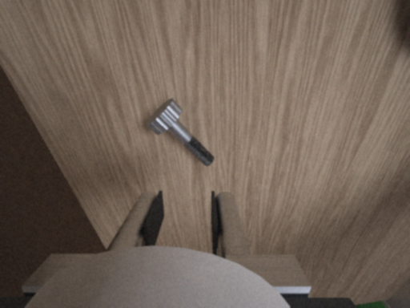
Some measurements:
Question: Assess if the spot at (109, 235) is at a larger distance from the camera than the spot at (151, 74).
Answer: Yes.

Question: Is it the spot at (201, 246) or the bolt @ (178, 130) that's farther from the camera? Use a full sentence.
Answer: Between the spot at (201, 246) and the bolt @ (178, 130), the greater distance from the camera belongs to the spot at (201, 246).

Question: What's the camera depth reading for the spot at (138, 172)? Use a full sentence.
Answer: The estimated depth of the spot at (138, 172) from the camera is 254 mm.

